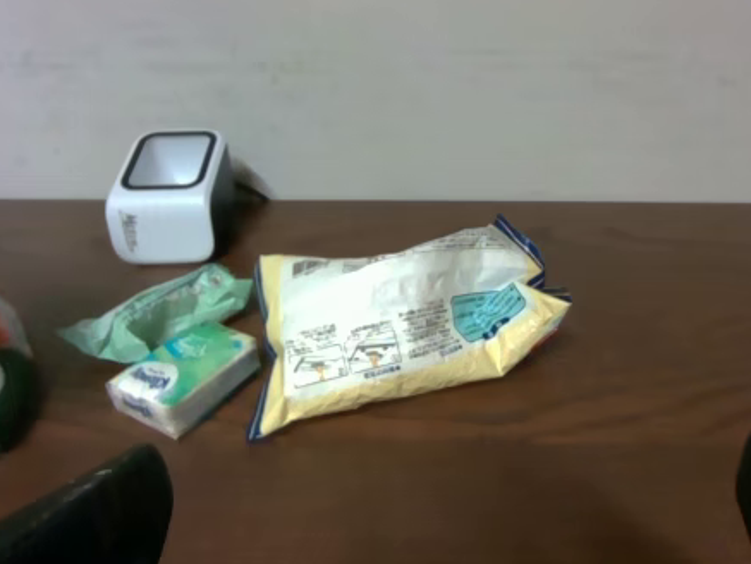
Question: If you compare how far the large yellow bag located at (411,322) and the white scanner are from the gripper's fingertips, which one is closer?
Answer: The large yellow bag

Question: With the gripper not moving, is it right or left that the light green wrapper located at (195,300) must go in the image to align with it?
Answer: Right

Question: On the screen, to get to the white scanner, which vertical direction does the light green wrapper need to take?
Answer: Up

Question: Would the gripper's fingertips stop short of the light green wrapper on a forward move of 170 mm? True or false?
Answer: True

